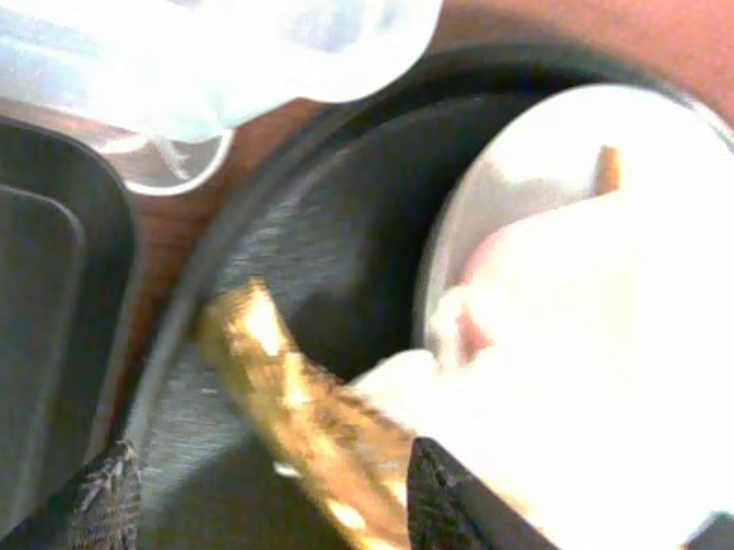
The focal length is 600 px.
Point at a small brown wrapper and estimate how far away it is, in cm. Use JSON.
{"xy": [286, 395], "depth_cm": 15.7}
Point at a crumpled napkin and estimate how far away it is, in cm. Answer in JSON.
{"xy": [610, 369], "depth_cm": 17.4}
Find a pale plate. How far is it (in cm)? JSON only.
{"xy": [519, 165], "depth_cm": 23.7}
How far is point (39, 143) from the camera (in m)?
0.157
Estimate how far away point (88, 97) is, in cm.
16.9
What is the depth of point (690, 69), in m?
0.303
